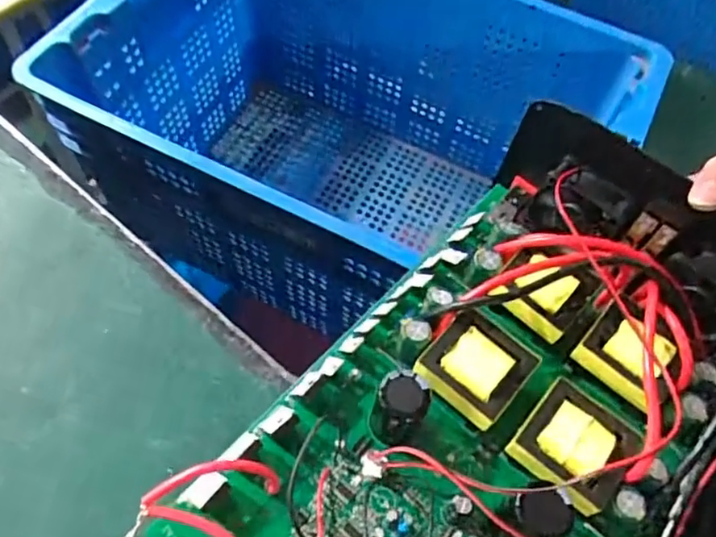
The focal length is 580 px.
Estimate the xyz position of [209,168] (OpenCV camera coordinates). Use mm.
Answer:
(-136, -92, 530)

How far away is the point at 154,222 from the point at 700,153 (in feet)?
5.214

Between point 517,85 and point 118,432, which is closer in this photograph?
point 118,432

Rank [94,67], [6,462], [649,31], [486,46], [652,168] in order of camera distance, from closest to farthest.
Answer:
[6,462] < [652,168] < [94,67] < [486,46] < [649,31]

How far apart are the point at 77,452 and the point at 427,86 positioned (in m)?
0.723

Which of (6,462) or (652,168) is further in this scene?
(652,168)

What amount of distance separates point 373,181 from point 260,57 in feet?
0.893

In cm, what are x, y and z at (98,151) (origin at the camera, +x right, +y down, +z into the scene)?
(-28.4, -12.9, 63.4)

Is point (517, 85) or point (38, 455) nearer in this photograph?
point (38, 455)

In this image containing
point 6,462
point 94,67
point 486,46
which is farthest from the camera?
point 486,46

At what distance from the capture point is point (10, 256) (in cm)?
32.8

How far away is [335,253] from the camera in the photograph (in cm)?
56.1

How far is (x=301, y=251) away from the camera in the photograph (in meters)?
0.591

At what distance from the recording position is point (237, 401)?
0.973 ft

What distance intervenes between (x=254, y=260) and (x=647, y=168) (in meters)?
0.469

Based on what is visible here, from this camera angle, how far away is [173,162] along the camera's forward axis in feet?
1.823

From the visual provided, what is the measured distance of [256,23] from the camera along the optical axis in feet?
2.888

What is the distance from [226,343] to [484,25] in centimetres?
57.8

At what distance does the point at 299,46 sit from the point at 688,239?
0.736m

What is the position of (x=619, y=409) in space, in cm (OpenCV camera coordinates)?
(14.0, 7.5, 31.1)

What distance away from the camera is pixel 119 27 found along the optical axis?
2.096 feet

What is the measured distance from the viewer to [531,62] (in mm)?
743

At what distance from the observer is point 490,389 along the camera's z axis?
27.9 cm
